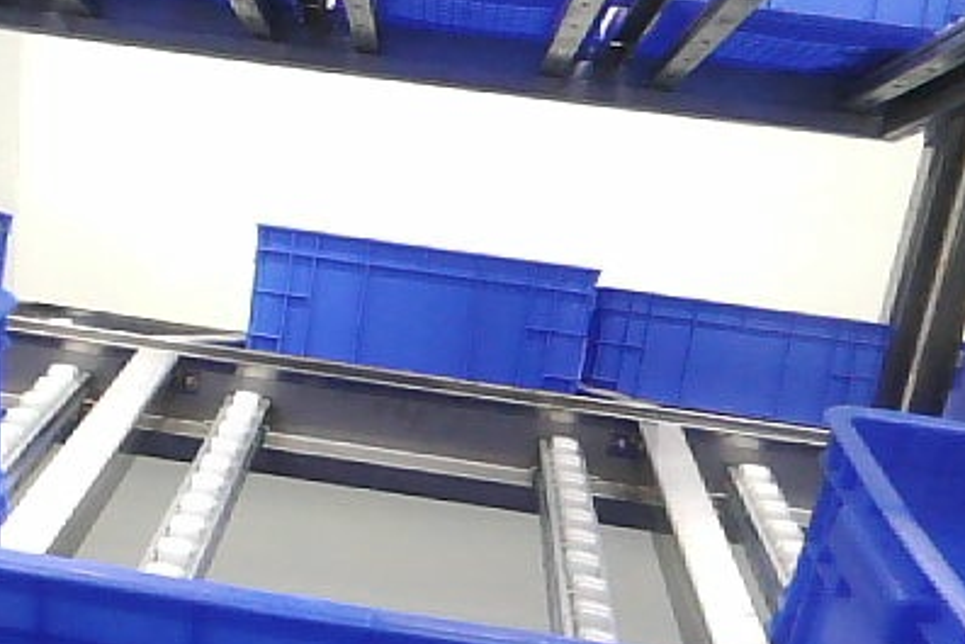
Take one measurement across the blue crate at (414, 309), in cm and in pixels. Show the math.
Actual size ≈ 39.0 cm
Edges: (256, 287), (589, 332)
Size in the image = √((589 - 256)² + (332 - 287)²) = 336 px
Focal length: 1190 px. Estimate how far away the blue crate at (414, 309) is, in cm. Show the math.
Depth = focal length × actual size / size in the image = 1190 × 39.0 / 336 = 138.1 cm
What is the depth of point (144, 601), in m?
0.46
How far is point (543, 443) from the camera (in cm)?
109.2
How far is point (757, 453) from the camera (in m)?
1.07
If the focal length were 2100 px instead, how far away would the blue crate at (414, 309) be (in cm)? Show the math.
Depth = focal length × actual size / size in the image = 2100 × 39.0 / 336 = 243.8 cm
